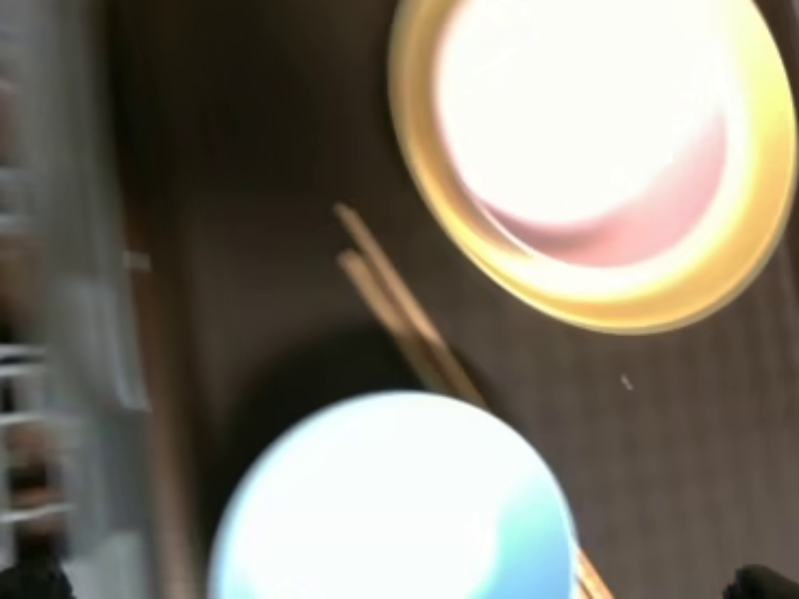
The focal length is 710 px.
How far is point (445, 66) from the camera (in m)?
0.28
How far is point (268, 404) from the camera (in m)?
0.26
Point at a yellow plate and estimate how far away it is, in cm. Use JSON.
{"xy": [652, 295], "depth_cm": 30.4}
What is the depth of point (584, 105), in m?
0.30
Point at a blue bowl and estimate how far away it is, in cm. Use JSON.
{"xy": [397, 543], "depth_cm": 27.1}
